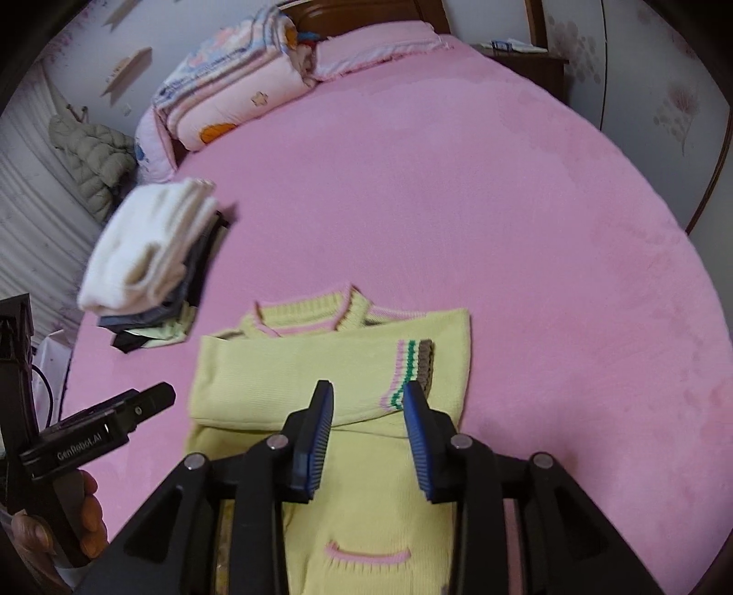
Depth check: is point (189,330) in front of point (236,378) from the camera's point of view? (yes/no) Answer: No.
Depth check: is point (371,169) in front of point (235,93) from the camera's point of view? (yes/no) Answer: Yes.
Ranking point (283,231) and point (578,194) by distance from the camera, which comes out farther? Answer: Point (283,231).
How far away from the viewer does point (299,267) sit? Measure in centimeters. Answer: 36.4cm.
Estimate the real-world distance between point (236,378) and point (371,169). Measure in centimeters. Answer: 38.0cm.
